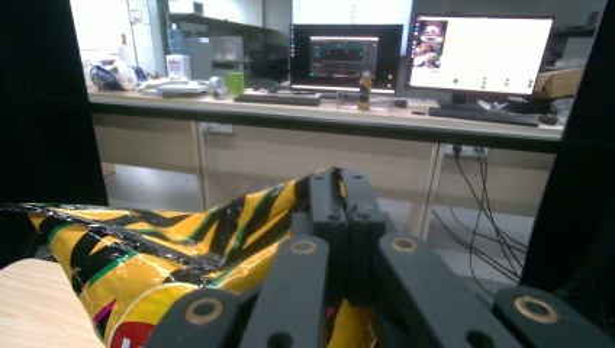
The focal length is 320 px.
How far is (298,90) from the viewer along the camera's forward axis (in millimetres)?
1766

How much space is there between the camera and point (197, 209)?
1.988 metres

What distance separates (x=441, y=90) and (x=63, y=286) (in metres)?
1.629

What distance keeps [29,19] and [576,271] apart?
6.447 feet

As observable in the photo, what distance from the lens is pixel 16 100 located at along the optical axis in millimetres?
1102

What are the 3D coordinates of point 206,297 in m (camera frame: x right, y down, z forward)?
(-0.019, 0.024, 0.060)

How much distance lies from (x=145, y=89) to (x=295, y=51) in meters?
0.831

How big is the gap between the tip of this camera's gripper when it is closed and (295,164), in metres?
1.447

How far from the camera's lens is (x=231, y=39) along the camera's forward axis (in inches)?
159.29

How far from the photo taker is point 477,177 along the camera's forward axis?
134.2 centimetres

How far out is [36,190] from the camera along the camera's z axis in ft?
4.053

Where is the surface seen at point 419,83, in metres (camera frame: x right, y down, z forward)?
(0.567, -0.459, 1.585)

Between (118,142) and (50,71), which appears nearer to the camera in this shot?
(50,71)

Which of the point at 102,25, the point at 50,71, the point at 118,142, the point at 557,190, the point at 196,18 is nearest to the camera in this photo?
the point at 557,190

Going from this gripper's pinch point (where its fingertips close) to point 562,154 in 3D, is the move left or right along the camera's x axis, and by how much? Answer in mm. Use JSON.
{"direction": "right", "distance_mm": 712}

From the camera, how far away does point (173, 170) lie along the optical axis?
172.5 cm

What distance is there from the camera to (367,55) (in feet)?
5.252

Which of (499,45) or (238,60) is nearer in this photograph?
(499,45)

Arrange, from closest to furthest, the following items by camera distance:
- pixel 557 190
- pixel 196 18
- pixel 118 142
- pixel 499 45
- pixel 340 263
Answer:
1. pixel 340 263
2. pixel 557 190
3. pixel 499 45
4. pixel 118 142
5. pixel 196 18

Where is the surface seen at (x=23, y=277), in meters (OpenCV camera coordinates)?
(-0.475, 0.173, 0.526)

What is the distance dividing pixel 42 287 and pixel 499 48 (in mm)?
1795

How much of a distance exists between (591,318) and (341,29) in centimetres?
150.3

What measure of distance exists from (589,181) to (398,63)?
95.4 cm

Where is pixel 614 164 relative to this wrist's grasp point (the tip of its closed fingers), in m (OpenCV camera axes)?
(0.856, -0.034, 0.772)

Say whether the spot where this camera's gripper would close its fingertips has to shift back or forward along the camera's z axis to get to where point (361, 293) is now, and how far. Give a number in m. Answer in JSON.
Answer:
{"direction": "back", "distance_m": 0.028}

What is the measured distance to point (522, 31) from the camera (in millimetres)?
1407

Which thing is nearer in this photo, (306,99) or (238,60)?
(306,99)
